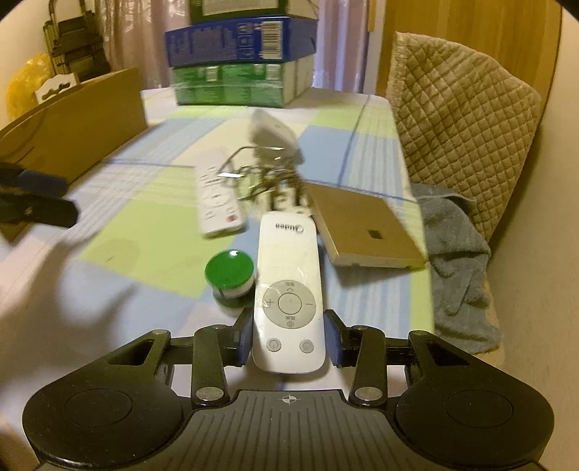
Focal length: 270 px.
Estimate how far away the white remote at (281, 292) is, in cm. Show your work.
True size ≈ 3.7 cm
Edges: (255, 292), (321, 292)
Size in the image = 321 - 255 = 66 px
Distance from the camera = focal length · true size / size in the image = 270 · 3.7 / 66 = 15.1 cm
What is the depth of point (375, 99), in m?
0.559
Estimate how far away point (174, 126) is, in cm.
43.3
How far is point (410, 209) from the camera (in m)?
0.264
